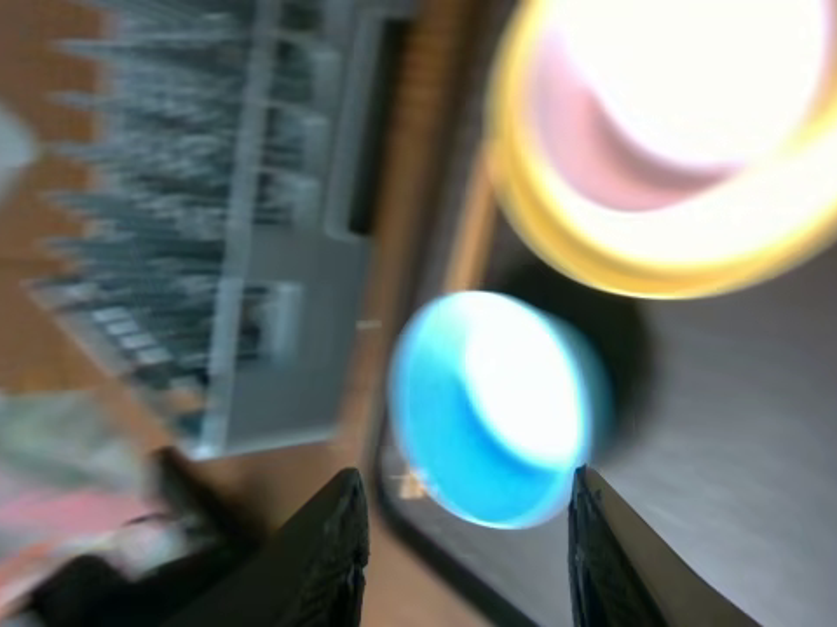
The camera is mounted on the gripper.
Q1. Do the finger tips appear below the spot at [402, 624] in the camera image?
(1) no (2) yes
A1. (1) no

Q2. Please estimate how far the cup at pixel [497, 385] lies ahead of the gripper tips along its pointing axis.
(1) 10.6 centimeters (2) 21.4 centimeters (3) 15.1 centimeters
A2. (2) 21.4 centimeters

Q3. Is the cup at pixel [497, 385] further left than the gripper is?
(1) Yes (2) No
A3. (2) No

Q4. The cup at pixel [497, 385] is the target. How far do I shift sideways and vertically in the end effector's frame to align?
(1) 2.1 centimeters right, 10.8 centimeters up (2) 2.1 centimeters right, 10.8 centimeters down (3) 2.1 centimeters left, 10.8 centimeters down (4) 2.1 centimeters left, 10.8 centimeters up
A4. (2) 2.1 centimeters right, 10.8 centimeters down

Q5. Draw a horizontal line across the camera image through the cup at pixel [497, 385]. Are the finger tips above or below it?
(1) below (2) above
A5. (1) below

